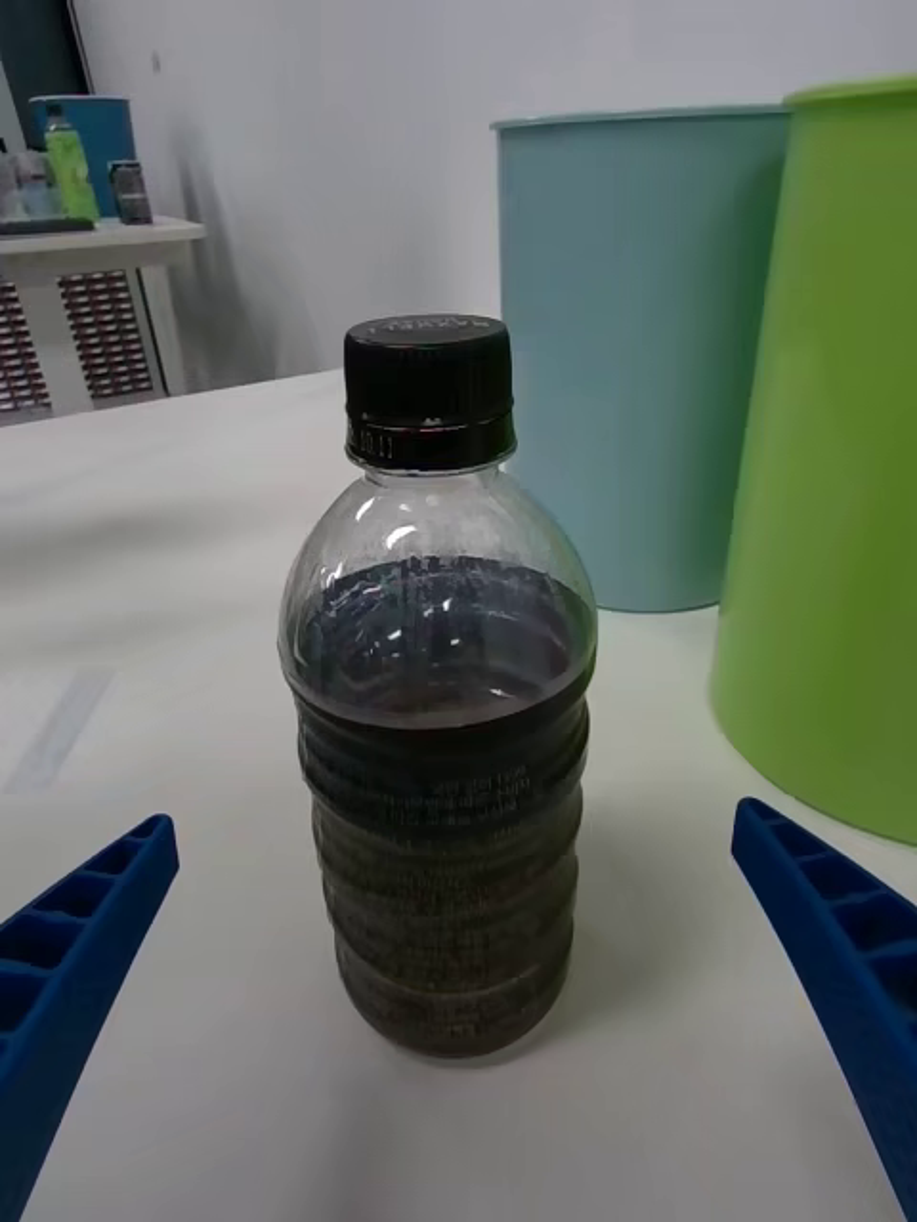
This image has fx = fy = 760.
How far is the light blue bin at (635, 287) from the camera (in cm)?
34.2
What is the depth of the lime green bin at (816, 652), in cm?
24.3
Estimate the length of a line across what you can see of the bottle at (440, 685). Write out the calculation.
Real size ≈ 6.0 cm
Opposite edges: (289, 685), (587, 685)
Apparent size = 587 - 289 = 298 px
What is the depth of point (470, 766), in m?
0.144
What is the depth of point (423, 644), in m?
0.137
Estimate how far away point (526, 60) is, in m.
0.652
